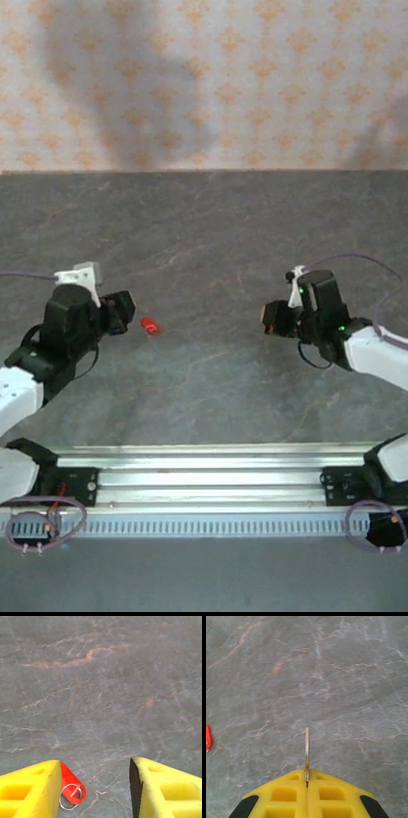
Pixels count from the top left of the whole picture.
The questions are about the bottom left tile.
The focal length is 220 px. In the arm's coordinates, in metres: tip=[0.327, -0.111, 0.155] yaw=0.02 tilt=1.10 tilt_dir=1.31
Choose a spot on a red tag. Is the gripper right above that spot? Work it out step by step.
Red tag: pixel (74, 782)
Going straight down, the gripper lands at: (22, 800)
Error right in the image ≈ 0.046 m
Error up in the image ≈ 0.018 m
Image right, in the arm's axes = (cos(yaw), sin(yaw)) = (cos(0.02), sin(0.02)) = (1.000, 0.020)
Image up, in the arm's axes = (-sin(yaw), cos(yaw)) = (-0.020, 1.000)
Move = error right × image right + error up × image up = 0.046 × (1.000, 0.020) + 0.018 × (-0.020, 1.000) = (0.046, 0.019) m
New position = tip + move = (0.327, -0.111) + (0.046, 0.019) = (0.373, -0.092) m
Length of the move = √(0.046² + 0.019²) = 0.050 m
Lined up (within 0.02 m)? 0.050 ≥ 0.02, so no
